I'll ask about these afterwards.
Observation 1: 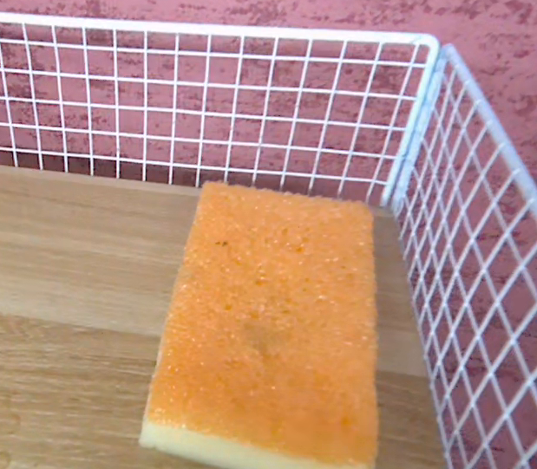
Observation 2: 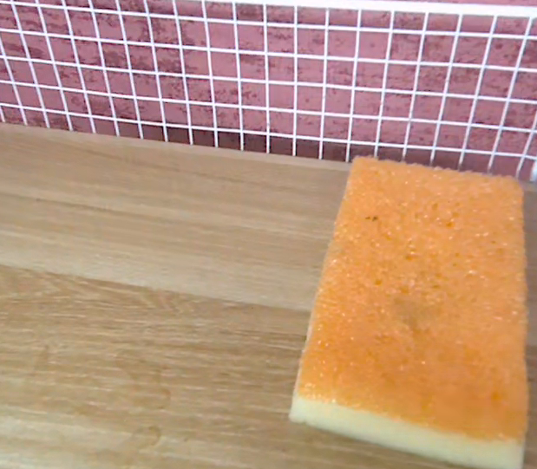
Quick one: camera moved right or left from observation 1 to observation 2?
Left.
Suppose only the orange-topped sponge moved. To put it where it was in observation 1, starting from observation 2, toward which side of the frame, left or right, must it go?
Left.
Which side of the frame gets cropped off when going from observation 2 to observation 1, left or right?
Left.
